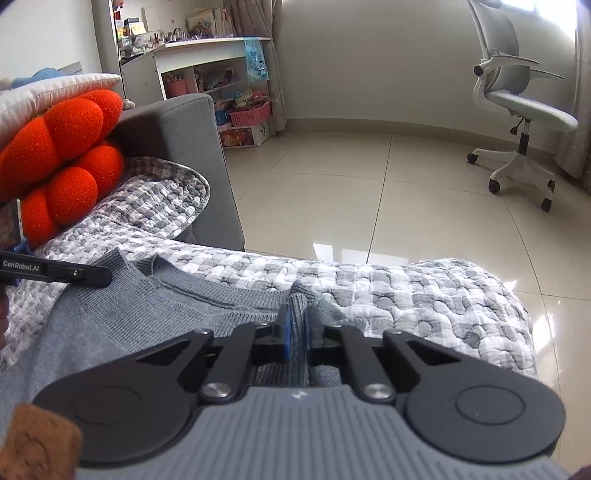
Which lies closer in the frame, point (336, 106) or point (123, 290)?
point (123, 290)

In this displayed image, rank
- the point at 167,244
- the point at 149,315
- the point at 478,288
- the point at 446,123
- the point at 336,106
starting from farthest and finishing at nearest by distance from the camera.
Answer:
the point at 336,106, the point at 446,123, the point at 167,244, the point at 478,288, the point at 149,315

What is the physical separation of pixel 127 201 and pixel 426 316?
49.7 centimetres

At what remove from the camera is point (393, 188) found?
1138 millimetres

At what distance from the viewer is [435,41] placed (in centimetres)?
118.4

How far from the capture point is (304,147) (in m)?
1.619

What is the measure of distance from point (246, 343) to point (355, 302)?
13.9cm

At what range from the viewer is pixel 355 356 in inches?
2.93

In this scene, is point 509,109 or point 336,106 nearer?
point 509,109

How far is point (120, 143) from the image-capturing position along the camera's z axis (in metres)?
0.520

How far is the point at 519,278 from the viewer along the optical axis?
2.118 feet

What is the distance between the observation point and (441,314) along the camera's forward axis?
0.183 metres

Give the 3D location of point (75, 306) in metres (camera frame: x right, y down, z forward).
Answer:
(-0.171, 0.047, 0.157)

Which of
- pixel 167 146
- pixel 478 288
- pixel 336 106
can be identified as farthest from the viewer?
pixel 336 106

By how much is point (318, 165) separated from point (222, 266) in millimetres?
1224

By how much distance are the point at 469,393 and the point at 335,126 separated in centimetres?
198.0

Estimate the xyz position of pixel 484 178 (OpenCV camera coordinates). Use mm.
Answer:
(958, -343, 1137)

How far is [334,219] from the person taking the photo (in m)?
1.001

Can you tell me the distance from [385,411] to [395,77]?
1.895 meters

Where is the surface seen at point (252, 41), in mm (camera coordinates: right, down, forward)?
(-258, -1177, 1250)

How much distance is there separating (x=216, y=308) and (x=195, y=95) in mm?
565

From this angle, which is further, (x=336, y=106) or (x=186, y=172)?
(x=336, y=106)

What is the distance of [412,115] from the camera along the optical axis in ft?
5.152
